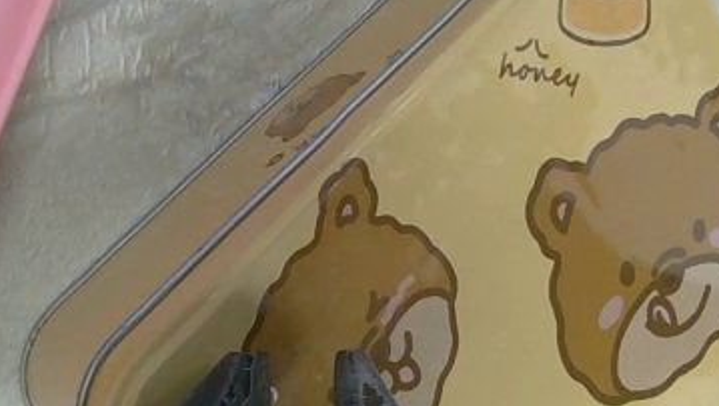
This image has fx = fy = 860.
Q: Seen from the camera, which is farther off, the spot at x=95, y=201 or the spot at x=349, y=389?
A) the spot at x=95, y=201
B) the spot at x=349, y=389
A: A
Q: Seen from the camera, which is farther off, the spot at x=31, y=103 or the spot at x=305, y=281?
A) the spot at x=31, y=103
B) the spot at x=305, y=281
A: A
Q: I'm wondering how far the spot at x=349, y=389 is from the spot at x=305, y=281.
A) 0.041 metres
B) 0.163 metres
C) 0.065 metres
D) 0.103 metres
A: A
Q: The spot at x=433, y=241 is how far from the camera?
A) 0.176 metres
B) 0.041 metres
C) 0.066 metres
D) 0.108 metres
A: A
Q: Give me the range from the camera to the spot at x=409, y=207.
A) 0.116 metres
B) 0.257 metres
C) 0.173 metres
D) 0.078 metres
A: C
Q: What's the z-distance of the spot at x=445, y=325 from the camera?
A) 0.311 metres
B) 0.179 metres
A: B
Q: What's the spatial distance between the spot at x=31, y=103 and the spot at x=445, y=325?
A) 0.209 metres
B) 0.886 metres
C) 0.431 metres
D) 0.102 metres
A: D
